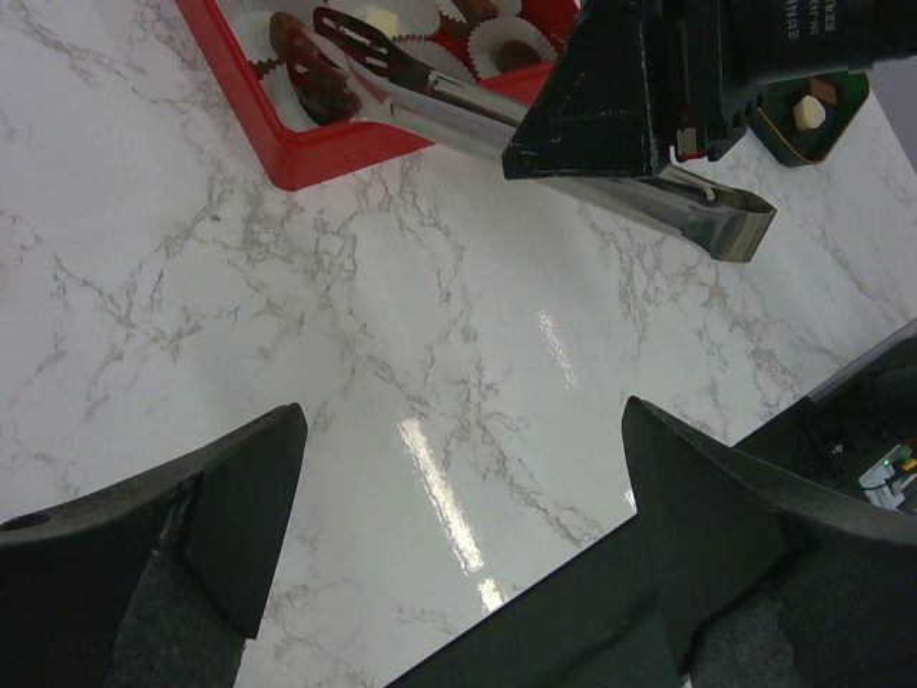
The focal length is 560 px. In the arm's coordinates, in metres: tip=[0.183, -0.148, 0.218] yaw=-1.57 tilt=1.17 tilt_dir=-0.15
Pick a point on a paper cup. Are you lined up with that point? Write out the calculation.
Paper cup: pixel (502, 29)
Going straight down, the gripper lands at: (345, 463)
Error right in the image ≈ 0.094 m
Error up in the image ≈ 0.325 m
Image right, in the arm's axes = (cos(yaw), sin(yaw)) = (cos(-1.57), sin(-1.57)) = (0.001, -1.000)
Image up, in the arm's axes = (-sin(yaw), cos(yaw)) = (1.000, 0.001)
Move = error right × image right + error up × image up = 0.094 × (0.001, -1.000) + 0.325 × (1.000, 0.001) = (0.325, -0.094) m
New position = tip + move = (0.183, -0.148) + (0.325, -0.094) = (0.508, -0.242) m
Length of the move = √(0.325² + (-0.094)²) = 0.338 m
Lined up (within 0.02 m)? 0.338 ≥ 0.02, so no
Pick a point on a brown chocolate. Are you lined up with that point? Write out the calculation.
Brown chocolate: pixel (513, 56)
Going straight down, the gripper lands at: (345, 463)
Error right in the image ≈ 0.107 m
Error up in the image ≈ 0.312 m
Image right, in the arm's axes = (cos(yaw), sin(yaw)) = (cos(-1.57), sin(-1.57)) = (0.001, -1.000)
Image up, in the arm's axes = (-sin(yaw), cos(yaw)) = (1.000, 0.001)
Move = error right × image right + error up × image up = 0.107 × (0.001, -1.000) + 0.312 × (1.000, 0.001) = (0.312, -0.107) m
New position = tip + move = (0.183, -0.148) + (0.312, -0.107) = (0.495, -0.255) m
Length of the move = √(0.312² + (-0.107)²) = 0.330 m
Lined up (within 0.02 m)? 0.330 ≥ 0.02, so no
